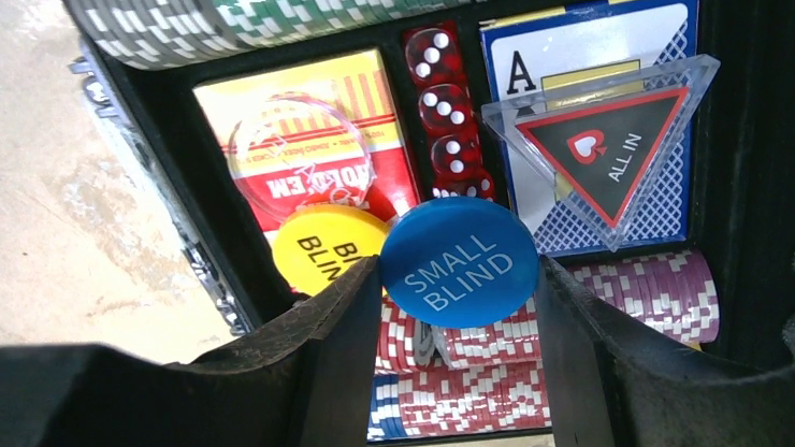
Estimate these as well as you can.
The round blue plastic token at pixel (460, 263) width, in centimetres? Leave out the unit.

5

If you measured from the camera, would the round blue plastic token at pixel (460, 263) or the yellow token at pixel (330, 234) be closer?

round blue plastic token

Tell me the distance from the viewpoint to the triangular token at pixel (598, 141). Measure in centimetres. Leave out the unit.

15

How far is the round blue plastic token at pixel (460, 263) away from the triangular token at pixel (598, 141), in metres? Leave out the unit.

0.06

